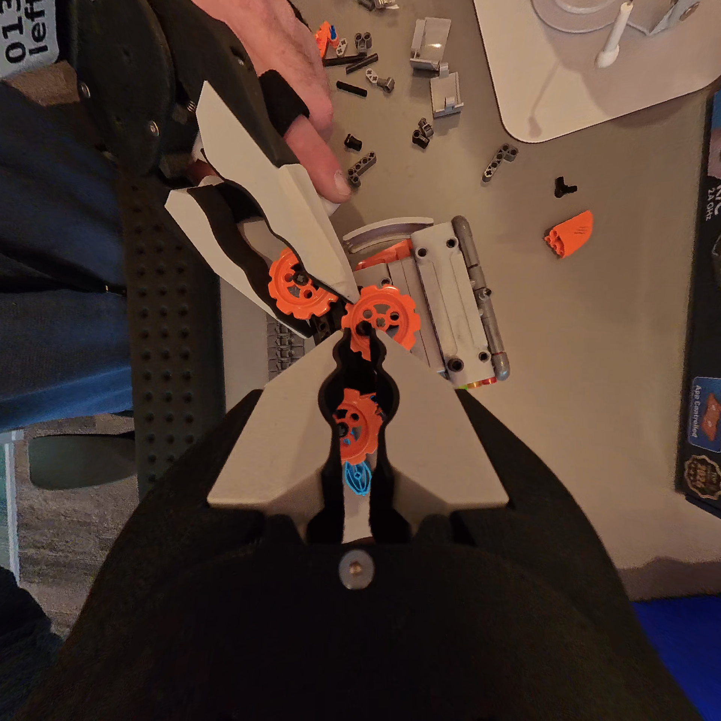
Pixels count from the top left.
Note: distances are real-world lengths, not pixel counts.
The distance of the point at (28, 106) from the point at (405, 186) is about 355 mm.
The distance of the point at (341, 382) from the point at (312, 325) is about 77 mm.
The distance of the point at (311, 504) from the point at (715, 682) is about 297 mm.
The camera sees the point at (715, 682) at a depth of 182 mm.
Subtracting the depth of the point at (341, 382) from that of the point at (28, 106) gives 174 mm.
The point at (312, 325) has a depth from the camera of 174 mm.
